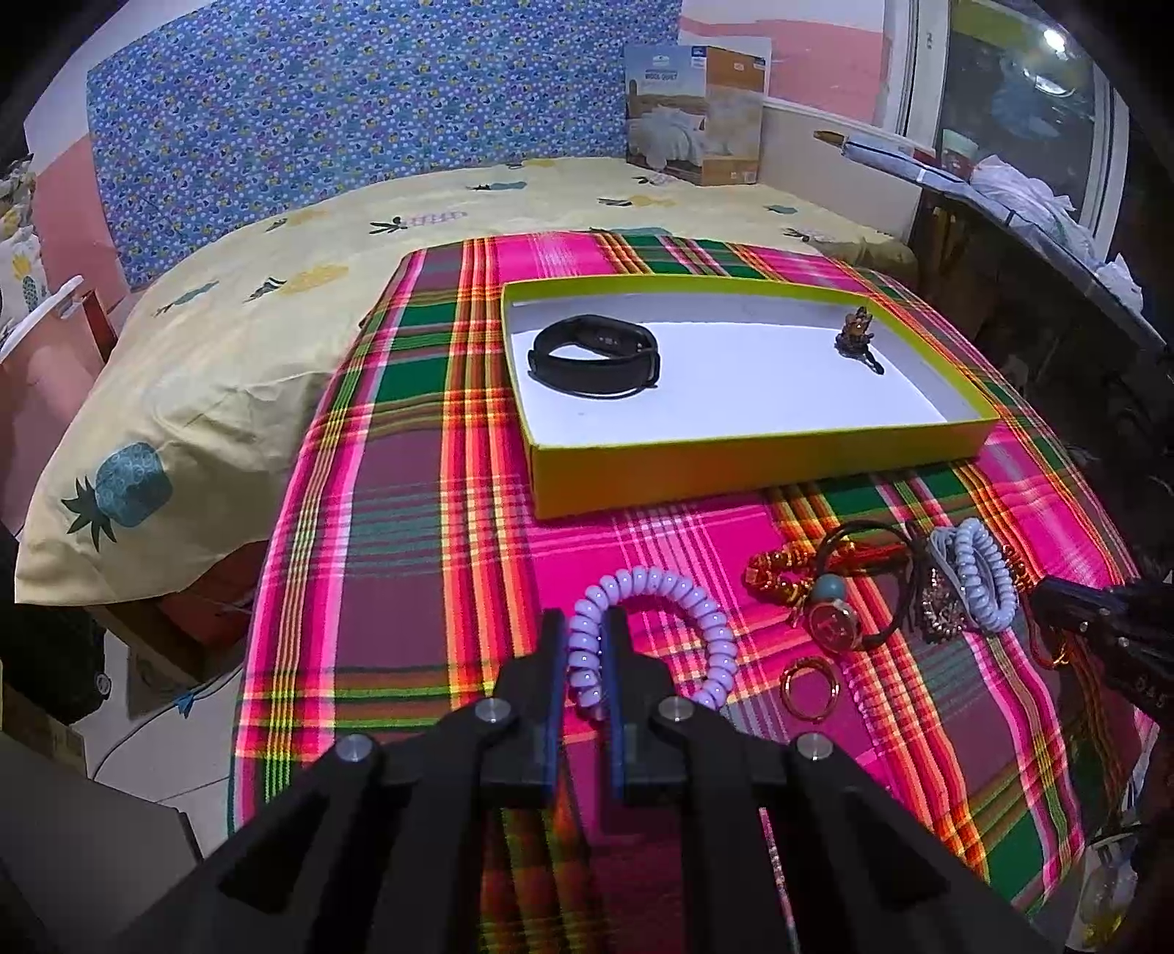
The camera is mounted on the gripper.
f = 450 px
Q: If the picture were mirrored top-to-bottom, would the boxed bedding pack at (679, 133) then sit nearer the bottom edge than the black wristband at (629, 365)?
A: yes
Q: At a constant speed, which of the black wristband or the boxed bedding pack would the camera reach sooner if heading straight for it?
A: the black wristband
